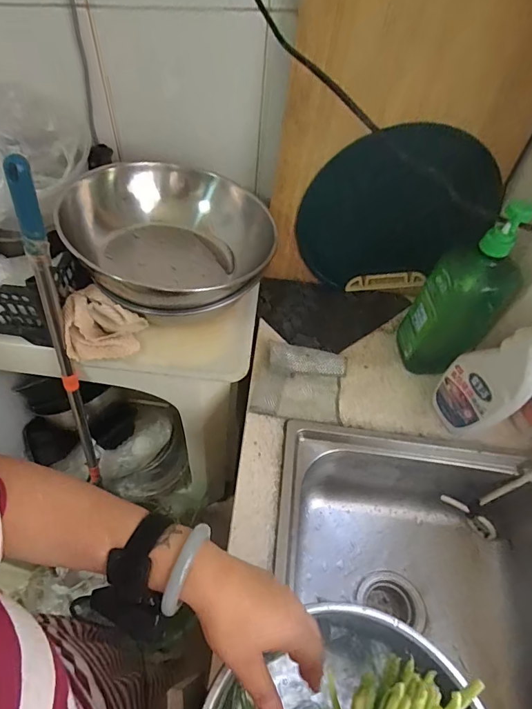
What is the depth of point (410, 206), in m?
0.688
